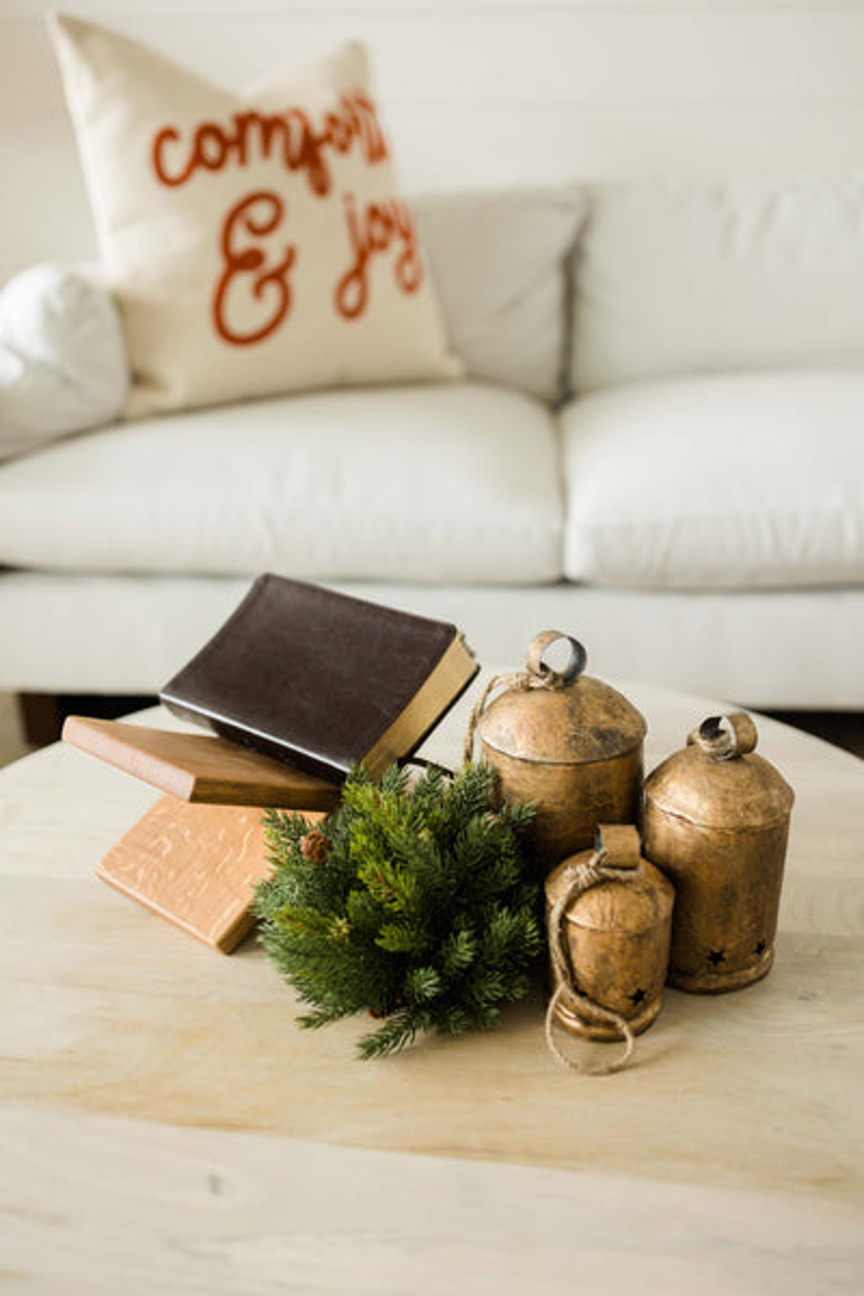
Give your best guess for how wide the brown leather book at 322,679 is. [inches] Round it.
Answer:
About 5 in
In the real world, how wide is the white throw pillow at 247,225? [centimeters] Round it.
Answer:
About 44 cm
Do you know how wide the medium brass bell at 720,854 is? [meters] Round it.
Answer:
About 0.08 m
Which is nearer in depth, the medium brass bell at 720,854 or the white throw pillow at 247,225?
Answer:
The medium brass bell
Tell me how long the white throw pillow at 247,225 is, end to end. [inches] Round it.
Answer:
About 26 in
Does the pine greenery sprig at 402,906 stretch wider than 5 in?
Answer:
Yes
